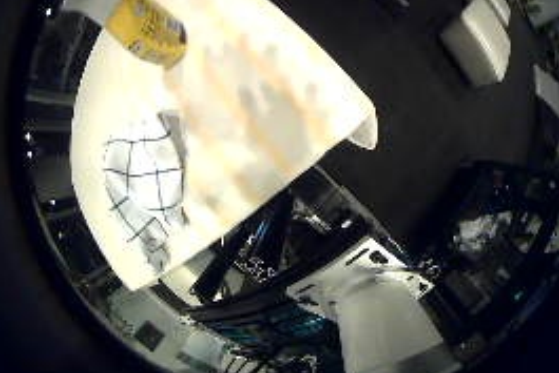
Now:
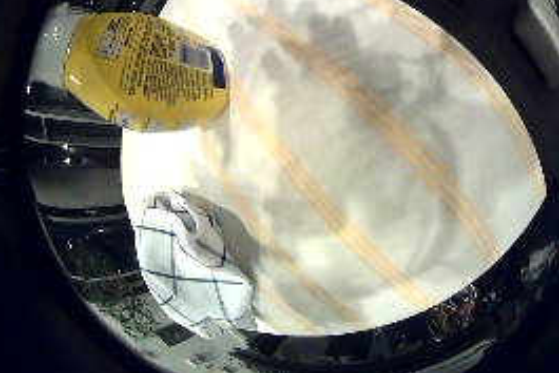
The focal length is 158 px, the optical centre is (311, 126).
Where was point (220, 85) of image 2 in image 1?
[182, 43]
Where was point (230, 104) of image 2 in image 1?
[185, 56]
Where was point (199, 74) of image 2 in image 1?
[174, 36]
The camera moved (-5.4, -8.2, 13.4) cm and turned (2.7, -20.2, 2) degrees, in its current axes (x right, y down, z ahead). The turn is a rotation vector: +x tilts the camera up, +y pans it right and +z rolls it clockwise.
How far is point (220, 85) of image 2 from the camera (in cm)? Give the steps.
Same point in image 1: (182, 43)
Lens distortion: too large to triangulate
Depth: about 12.6 cm
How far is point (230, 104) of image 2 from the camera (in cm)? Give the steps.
Same point in image 1: (185, 56)
Lens distortion: too large to triangulate
Depth: about 13.6 cm
